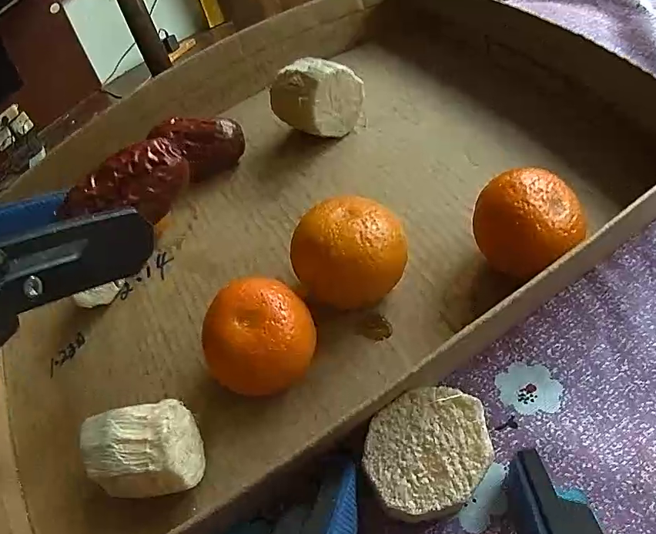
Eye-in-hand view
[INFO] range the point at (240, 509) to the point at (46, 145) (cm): 189
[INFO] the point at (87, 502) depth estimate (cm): 14
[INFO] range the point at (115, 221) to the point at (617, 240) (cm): 15
